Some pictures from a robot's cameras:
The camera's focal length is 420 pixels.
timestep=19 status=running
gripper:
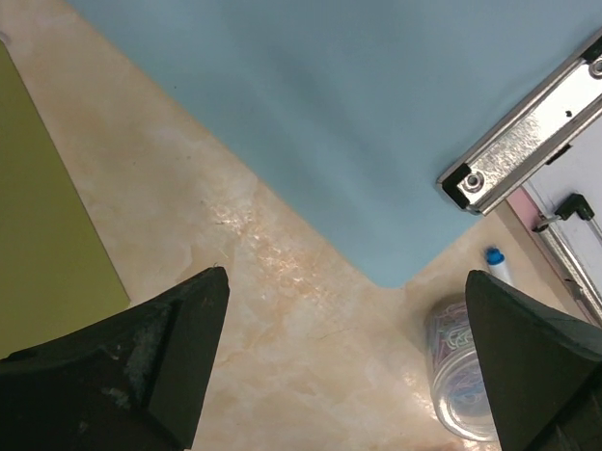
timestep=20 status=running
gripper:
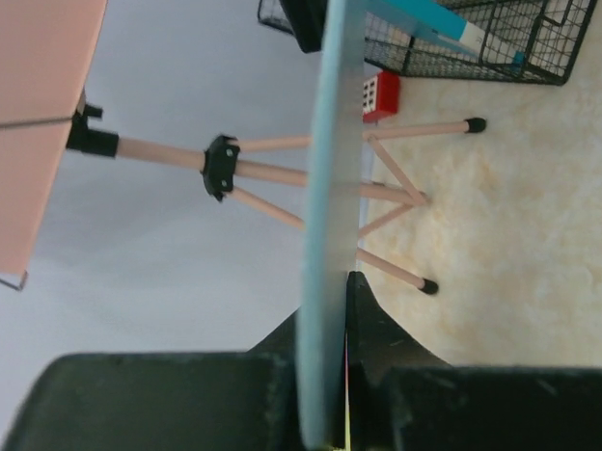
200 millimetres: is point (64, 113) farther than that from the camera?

yes

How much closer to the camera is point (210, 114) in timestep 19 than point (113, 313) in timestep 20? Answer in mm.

397

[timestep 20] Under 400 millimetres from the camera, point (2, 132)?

yes

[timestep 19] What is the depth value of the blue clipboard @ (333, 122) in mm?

198

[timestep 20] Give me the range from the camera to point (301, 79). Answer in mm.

702

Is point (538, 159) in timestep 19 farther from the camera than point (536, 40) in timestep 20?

no

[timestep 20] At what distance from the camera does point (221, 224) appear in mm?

658

